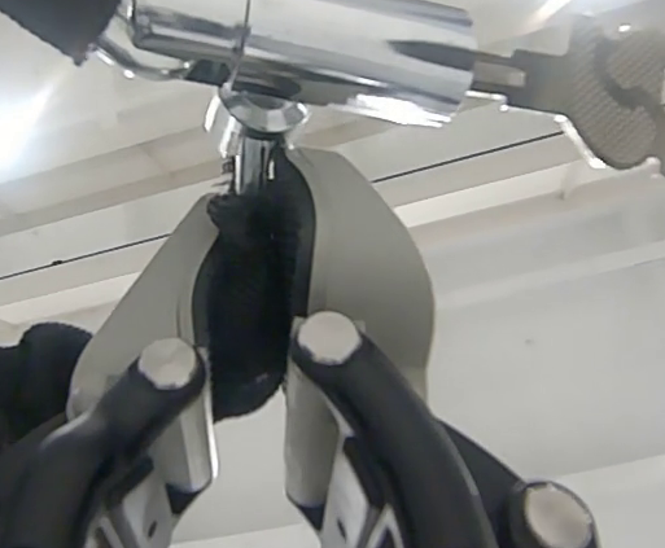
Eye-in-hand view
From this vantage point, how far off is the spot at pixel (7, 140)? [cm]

approx. 399 centimetres

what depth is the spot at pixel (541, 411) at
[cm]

approx. 365 centimetres

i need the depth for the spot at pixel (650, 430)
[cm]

approx. 358 centimetres

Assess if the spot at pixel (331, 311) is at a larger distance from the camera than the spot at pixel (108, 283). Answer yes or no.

no

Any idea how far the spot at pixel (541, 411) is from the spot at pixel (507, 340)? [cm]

approx. 41 centimetres

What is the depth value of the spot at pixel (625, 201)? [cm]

approx. 371 centimetres

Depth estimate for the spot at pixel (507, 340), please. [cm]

approx. 370 centimetres

